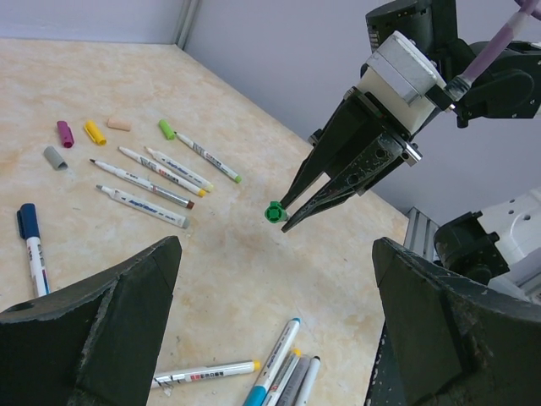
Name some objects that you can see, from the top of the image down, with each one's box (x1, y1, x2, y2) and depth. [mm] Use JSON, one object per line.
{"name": "yellow marker cap", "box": [84, 120, 107, 145], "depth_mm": 434}
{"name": "purple marker cap", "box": [57, 121, 74, 148], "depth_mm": 399}
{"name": "white marker", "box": [175, 132, 242, 184], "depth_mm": 523}
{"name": "gray marker cap", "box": [43, 145, 68, 170], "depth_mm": 370}
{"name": "white marker", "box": [118, 147, 205, 197], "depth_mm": 442}
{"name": "white marker", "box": [145, 147, 214, 192], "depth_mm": 462}
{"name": "white marker", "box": [90, 159, 194, 209], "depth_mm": 407}
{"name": "white marker", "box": [96, 185, 189, 228], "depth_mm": 380}
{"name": "blue marker", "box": [17, 203, 50, 297], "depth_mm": 303}
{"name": "white marker", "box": [243, 318, 300, 406], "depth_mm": 303}
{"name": "white marker", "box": [263, 349, 301, 406], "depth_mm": 319}
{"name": "white marker", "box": [295, 356, 320, 406], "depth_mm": 314}
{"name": "gray marker", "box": [277, 357, 310, 406], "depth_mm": 304}
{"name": "white marker", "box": [151, 360, 260, 388], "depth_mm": 259}

